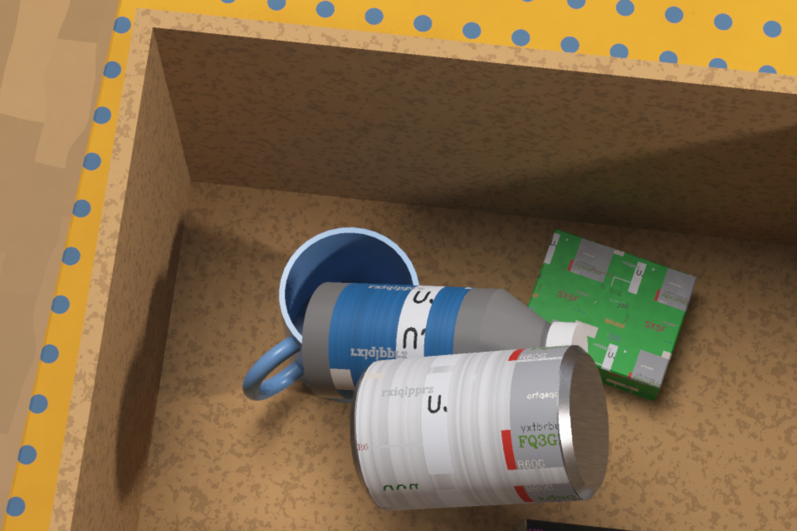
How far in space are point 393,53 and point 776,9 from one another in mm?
351

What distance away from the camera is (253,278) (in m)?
1.216

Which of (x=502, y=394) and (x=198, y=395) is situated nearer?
(x=502, y=394)

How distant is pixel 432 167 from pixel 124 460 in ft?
0.803

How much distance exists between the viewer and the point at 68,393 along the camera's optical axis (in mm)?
1195

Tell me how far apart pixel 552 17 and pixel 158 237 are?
306 mm

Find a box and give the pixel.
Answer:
(615, 308)

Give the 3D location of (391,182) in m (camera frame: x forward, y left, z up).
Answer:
(1.199, 0.004, 0.049)

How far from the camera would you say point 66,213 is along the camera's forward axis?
1971 millimetres

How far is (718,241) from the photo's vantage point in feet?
4.020

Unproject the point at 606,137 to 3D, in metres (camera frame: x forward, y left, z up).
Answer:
(1.100, -0.112, 0.069)

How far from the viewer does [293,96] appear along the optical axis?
3.589 feet

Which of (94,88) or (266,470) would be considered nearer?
(266,470)

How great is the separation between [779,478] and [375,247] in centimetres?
27.1

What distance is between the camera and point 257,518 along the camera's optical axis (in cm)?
116.9

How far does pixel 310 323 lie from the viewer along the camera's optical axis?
1.052 meters

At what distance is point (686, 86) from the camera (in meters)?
1.027

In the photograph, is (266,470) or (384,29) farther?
(384,29)
